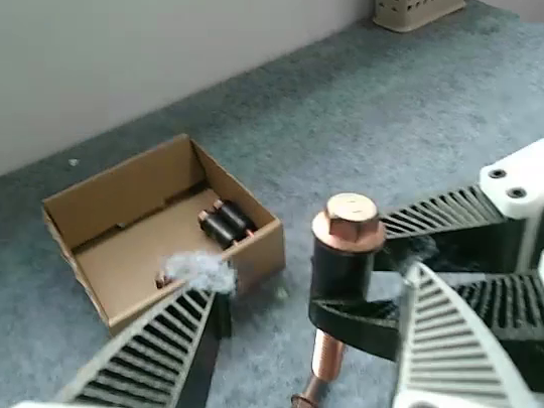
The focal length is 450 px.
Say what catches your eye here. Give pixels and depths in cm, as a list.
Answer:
- loose bolt (303, 406): 29.6 cm
- box (265, 243): 36.1 cm
- sleeve (343, 271): 13.7 cm

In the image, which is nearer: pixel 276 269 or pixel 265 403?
pixel 265 403

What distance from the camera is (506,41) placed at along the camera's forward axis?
2.117 ft

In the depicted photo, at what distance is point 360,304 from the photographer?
140 mm

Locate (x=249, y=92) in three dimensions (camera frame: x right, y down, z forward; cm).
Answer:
(-3.0, -14.6, 59.6)

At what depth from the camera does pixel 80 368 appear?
336mm

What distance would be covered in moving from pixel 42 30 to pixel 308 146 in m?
0.30

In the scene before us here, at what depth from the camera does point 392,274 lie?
1.244 ft

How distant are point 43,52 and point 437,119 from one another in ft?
1.42

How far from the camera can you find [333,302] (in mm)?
141

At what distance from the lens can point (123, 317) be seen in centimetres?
30.3

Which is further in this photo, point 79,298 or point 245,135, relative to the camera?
point 245,135

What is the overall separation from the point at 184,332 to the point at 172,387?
1.6 centimetres

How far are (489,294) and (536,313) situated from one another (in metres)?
0.01

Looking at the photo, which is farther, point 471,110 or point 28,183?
point 471,110

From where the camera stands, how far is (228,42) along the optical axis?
59.1cm

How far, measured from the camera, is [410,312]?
102 mm

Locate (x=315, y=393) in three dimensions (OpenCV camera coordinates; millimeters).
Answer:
(29, 126, 304)
